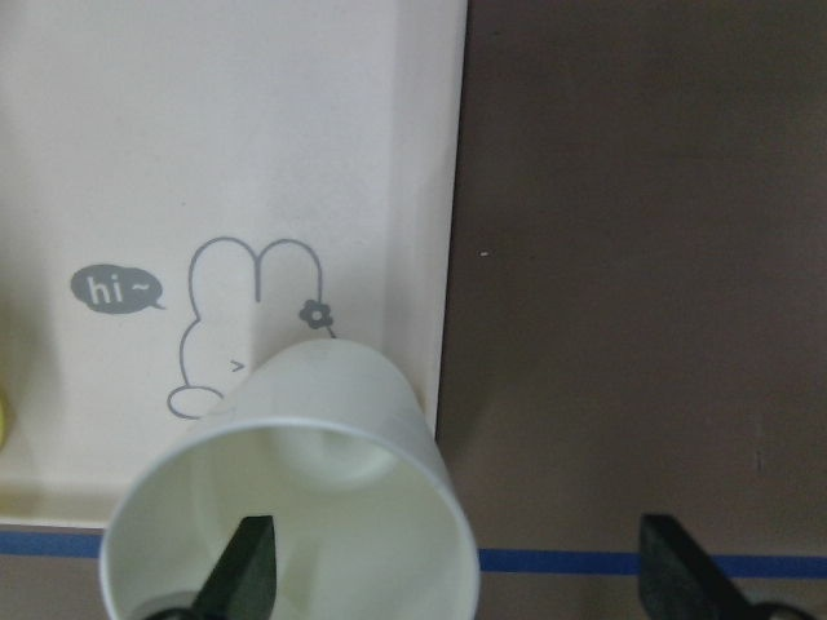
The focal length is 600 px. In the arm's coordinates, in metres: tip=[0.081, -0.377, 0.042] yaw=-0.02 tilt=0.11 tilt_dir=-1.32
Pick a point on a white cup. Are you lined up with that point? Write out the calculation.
White cup: pixel (323, 446)
Spot straight below the gripper: (448, 444)
Error right in the image: about -0.043 m
Error up in the image: about 0.001 m
Image right, in the arm's axes = (cos(yaw), sin(yaw)) = (cos(-0.02), sin(-0.02)) = (1.000, -0.020)
Image up, in the arm's axes = (-sin(yaw), cos(yaw)) = (0.020, 1.000)
Move = error right * image right + error up * image up = -0.043 * (1.000, -0.020) + 0.001 * (0.020, 1.000) = (-0.043, 0.002) m
New position = tip + move = (0.081, -0.377) + (-0.043, 0.002) = (0.038, -0.375) m
Length of the move = sqrt((-0.043)^2 + 0.002^2) = 0.043 m
Lined up (within 0.02 m)? 0.043 >= 0.02, so no
